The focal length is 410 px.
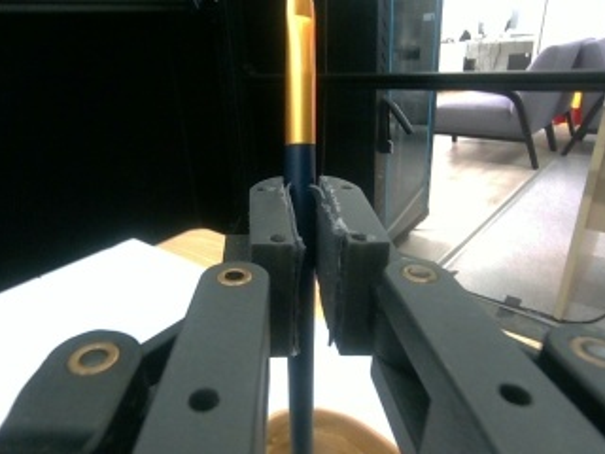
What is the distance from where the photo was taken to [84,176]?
1.051 m

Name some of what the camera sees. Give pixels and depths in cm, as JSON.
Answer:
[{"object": "upright brush", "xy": [299, 142], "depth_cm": 9.3}]

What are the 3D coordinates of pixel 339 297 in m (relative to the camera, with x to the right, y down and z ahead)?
(0.007, 0.014, 0.082)

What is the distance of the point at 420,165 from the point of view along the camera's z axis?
201.9cm

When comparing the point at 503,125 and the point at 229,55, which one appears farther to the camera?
the point at 503,125

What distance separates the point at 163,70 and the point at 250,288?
1292 mm

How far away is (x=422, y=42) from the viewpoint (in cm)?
171.1

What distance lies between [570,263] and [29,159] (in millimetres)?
1589

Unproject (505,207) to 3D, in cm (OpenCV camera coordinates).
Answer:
(113.6, -11.2, 239.1)

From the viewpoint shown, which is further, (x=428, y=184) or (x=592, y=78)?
(x=428, y=184)

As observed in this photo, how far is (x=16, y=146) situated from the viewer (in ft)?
2.963

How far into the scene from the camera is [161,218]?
128.9 centimetres

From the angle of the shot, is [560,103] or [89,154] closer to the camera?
[89,154]

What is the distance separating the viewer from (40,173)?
95.7 centimetres

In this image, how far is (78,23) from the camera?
3.162ft

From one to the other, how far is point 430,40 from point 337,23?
653 millimetres

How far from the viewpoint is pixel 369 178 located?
145.7 centimetres

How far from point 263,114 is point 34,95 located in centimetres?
68.9
